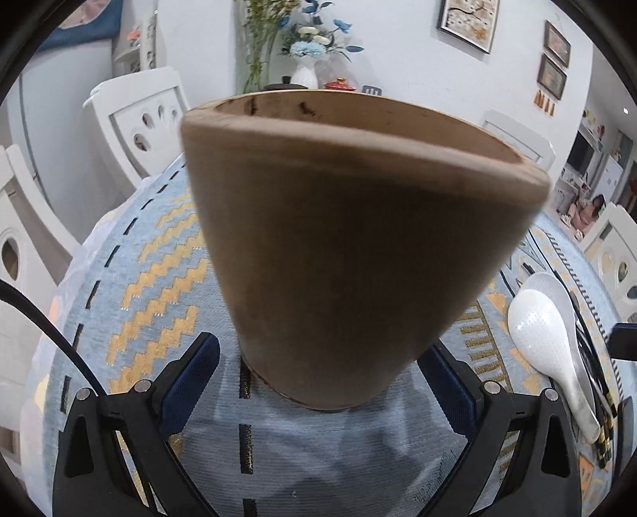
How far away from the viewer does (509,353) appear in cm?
15.9

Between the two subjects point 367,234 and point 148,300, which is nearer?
point 367,234

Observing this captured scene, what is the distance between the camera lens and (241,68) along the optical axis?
589mm

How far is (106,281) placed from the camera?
0.539 ft

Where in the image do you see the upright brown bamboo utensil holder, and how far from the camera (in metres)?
[358, 247], 0.041 metres

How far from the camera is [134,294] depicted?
0.164 metres

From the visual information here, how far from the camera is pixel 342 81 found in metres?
0.696

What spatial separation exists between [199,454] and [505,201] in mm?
167

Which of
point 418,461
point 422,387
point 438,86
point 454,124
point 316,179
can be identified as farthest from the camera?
point 438,86

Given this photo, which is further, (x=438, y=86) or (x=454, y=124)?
(x=438, y=86)

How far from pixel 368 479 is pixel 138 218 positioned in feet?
1.031

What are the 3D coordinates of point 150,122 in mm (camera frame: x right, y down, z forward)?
(-338, -294, 349)

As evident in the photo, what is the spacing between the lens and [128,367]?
0.410 feet

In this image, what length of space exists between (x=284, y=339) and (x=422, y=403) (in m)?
0.118

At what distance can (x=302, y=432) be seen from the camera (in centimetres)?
11.9

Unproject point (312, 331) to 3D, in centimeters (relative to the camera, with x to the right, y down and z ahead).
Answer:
(-0.2, 1.5, 6.1)

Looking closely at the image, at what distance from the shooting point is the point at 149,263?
186mm

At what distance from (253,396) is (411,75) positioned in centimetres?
109.8
